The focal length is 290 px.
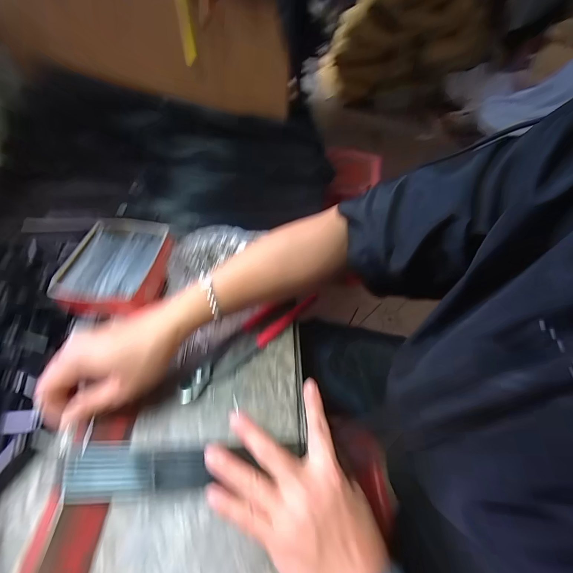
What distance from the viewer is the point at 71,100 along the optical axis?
1.686ft

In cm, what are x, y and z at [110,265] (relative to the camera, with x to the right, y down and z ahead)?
(-21.1, -2.6, 34.9)

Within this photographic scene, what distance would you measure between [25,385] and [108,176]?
1.208 feet

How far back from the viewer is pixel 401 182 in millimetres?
267

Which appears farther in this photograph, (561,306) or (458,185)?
(458,185)

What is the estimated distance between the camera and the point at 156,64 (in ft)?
1.858

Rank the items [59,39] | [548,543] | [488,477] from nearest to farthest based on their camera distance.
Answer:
[548,543] → [488,477] → [59,39]

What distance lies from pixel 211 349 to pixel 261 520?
6.73 inches

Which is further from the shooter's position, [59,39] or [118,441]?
[59,39]

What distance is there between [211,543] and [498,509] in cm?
21.0

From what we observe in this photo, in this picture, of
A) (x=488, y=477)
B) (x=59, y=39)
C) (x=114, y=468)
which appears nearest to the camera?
(x=488, y=477)

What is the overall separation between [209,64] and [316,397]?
0.586 metres

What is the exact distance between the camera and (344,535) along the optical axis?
20.6 cm

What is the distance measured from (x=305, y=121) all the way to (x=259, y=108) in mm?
201

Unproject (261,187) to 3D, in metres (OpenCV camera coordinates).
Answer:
(-0.047, -0.183, 0.535)

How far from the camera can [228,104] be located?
63.3 centimetres

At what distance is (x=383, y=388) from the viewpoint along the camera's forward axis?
44.5cm

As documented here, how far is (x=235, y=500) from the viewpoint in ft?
0.745

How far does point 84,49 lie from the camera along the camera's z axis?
23.33 inches

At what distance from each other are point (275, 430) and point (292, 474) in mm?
52

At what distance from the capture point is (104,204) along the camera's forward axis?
47.8cm

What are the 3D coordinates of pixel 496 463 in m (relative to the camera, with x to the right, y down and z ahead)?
(0.148, 0.124, 0.204)

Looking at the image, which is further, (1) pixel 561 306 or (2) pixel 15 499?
(2) pixel 15 499
